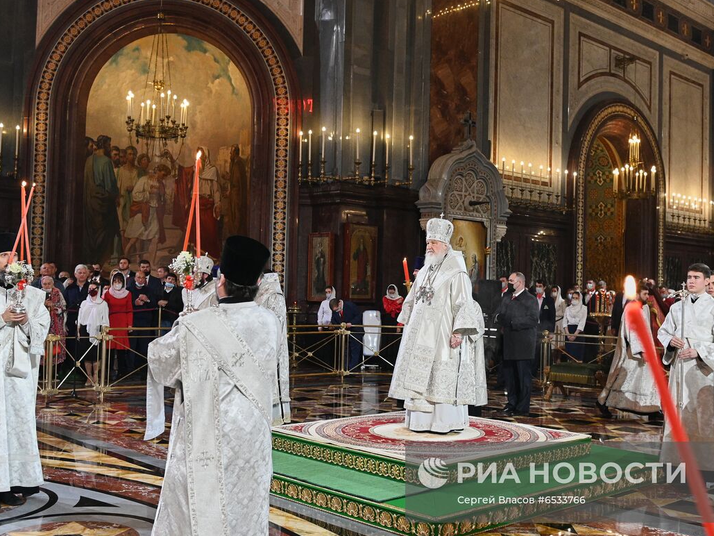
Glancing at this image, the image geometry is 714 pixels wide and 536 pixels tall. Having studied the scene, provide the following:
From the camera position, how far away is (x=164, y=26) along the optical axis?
14.8 meters

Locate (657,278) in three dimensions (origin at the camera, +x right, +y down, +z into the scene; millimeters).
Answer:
(7777, 260, 20826)

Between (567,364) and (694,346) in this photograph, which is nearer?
(694,346)

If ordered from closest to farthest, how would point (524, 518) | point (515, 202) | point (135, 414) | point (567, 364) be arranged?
point (524, 518)
point (135, 414)
point (567, 364)
point (515, 202)

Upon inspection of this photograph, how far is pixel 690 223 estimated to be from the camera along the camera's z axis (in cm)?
2233

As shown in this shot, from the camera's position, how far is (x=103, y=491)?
19.5 ft

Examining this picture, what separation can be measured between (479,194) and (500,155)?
81.4 inches

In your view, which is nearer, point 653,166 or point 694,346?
point 694,346

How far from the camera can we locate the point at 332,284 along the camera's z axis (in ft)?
46.7

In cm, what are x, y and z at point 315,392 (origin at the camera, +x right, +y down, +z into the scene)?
(-57, 171, 1133)

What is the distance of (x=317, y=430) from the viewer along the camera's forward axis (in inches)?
284

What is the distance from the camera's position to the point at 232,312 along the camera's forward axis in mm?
3826

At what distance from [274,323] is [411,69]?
39.5ft

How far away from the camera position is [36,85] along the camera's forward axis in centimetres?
1395

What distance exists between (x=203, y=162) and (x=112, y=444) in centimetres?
921

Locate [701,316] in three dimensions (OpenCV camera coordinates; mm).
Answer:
(2794, 391, 6497)

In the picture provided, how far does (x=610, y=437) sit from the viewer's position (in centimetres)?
809

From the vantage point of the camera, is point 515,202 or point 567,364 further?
point 515,202

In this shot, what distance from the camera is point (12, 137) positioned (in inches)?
539

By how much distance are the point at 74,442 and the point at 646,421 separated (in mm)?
6234

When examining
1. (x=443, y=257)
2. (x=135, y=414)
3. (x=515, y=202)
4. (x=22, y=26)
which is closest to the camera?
(x=443, y=257)

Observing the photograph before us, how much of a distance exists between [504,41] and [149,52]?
7.26 meters

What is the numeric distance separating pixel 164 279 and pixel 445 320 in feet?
24.0
